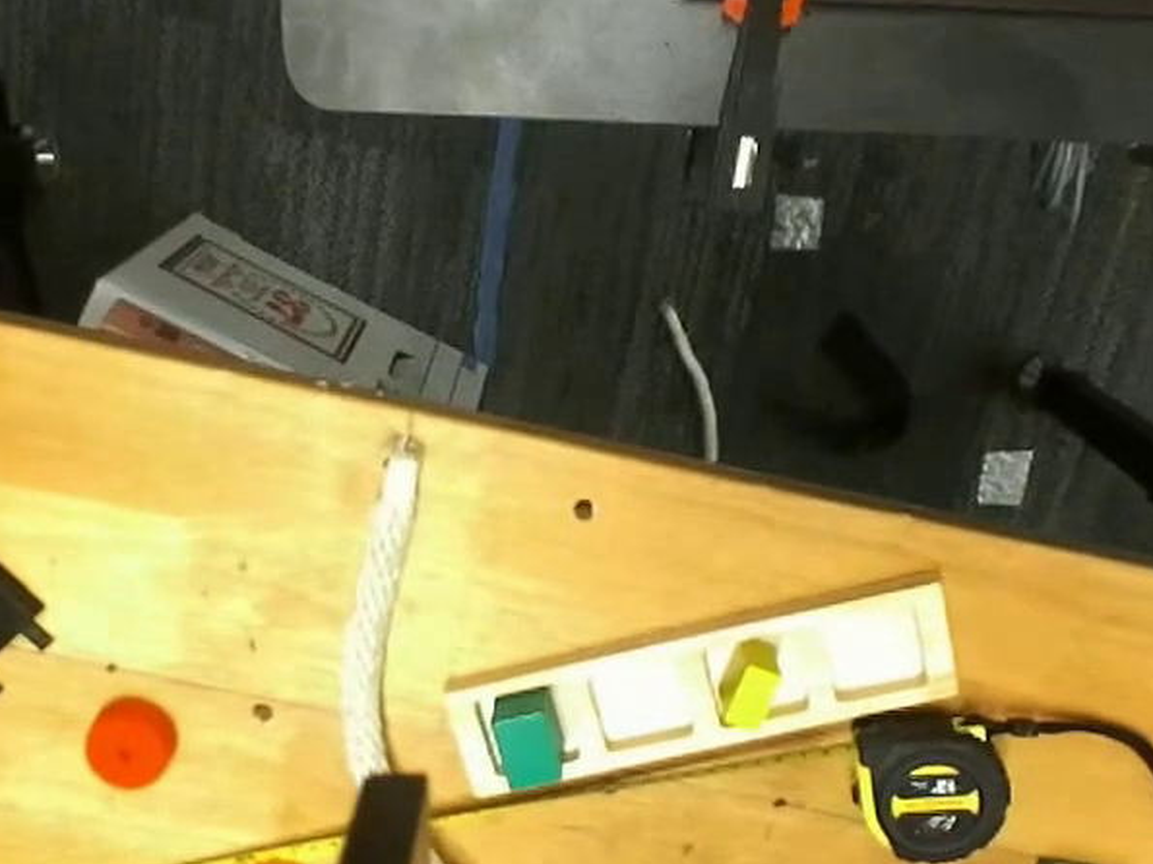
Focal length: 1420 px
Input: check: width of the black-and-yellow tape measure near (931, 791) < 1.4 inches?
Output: no
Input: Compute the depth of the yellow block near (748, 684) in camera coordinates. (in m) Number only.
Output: 0.595
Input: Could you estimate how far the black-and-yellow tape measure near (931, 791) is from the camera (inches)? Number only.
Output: 23.3
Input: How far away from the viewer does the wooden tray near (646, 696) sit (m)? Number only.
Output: 0.615
